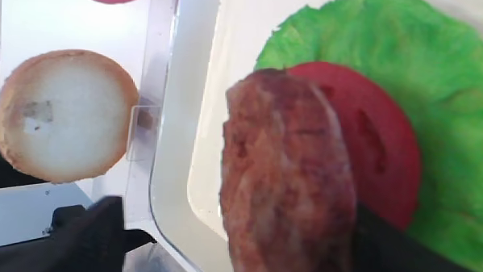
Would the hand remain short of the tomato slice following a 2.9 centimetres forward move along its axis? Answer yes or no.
No
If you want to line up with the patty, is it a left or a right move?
right
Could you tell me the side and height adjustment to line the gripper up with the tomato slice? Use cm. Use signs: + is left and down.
(-5.3, -1.3)
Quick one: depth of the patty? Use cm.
10.0
